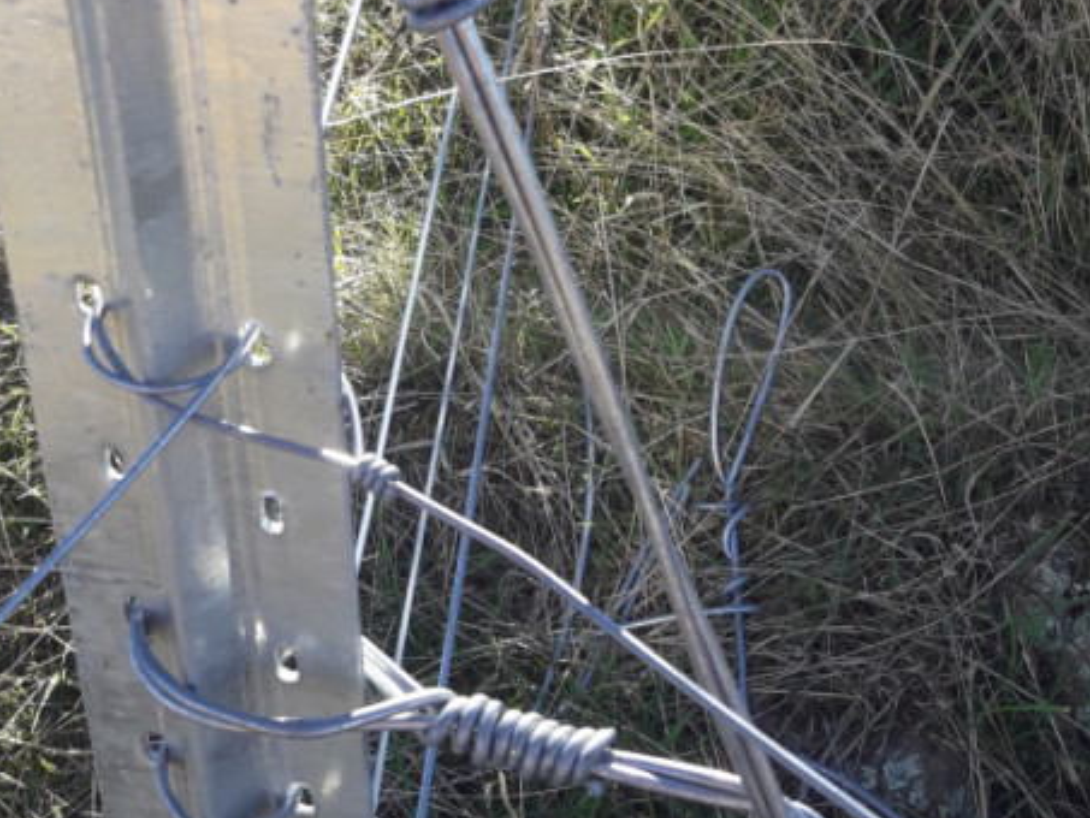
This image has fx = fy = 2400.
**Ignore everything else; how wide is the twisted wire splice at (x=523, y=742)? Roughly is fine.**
approximately 11 mm

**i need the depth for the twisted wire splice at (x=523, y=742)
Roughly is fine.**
approximately 410 mm

